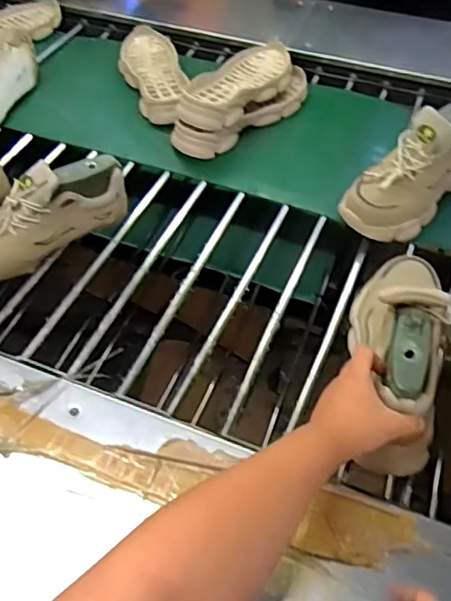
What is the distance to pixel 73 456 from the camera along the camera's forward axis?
646 mm

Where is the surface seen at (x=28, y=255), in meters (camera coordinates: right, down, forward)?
(-0.277, -0.065, 0.822)

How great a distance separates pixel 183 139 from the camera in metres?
0.966

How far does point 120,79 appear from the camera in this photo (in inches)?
45.65

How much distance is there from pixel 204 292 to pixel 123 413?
687 mm

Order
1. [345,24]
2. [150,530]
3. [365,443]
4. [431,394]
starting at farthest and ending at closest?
[345,24] > [431,394] > [365,443] > [150,530]

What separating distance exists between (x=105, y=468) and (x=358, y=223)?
18.97 inches

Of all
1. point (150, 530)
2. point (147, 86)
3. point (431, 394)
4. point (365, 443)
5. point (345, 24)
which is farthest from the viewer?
point (345, 24)

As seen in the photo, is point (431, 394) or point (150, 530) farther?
point (431, 394)

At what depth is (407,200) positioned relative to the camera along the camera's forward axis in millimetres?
827

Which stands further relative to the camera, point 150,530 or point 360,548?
point 360,548

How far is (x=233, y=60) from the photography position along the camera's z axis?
3.482ft

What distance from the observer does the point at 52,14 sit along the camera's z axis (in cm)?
123.9

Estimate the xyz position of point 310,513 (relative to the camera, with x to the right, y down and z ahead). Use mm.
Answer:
(87, 213, 600)

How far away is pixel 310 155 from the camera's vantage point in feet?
3.217

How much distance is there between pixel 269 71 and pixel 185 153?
236 millimetres

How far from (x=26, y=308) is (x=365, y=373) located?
50.3 centimetres

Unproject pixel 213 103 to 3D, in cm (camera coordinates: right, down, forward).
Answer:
(-1.9, -32.4, 91.9)

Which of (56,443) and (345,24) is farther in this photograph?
(345,24)

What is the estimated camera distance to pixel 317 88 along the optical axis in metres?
1.080

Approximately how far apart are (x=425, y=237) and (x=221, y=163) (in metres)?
0.361

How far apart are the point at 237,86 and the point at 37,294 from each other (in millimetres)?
497

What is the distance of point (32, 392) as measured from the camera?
694 mm
